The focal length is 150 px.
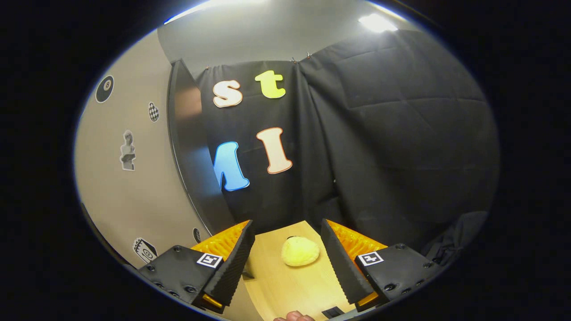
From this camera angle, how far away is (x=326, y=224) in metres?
0.13

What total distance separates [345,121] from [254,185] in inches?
26.43

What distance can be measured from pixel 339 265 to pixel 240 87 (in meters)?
1.01

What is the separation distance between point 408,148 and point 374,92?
0.36 m

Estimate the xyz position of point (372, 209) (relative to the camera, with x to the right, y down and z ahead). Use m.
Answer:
(0.493, 0.296, 0.676)

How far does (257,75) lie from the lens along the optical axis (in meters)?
0.81

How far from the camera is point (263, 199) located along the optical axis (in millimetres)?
821

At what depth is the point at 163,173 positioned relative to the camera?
7.82 inches

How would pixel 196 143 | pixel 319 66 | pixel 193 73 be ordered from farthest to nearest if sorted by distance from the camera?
pixel 319 66
pixel 193 73
pixel 196 143

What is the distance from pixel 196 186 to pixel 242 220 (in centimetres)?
57.0

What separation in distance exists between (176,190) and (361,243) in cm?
32.4

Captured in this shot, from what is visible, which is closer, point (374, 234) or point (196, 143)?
point (196, 143)

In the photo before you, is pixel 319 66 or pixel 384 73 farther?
pixel 319 66

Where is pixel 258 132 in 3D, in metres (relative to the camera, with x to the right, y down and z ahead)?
(-0.165, -0.214, 0.817)

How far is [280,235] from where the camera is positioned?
74.7 centimetres

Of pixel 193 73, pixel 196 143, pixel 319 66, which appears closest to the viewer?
pixel 196 143

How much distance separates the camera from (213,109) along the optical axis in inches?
27.54

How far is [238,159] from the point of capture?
0.77 meters

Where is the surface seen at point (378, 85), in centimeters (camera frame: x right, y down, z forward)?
(47.9, -46.6, 52.2)

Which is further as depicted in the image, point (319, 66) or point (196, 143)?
point (319, 66)

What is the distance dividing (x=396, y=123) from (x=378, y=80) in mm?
279

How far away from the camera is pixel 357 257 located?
6.5 centimetres

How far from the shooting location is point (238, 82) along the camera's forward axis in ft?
2.50
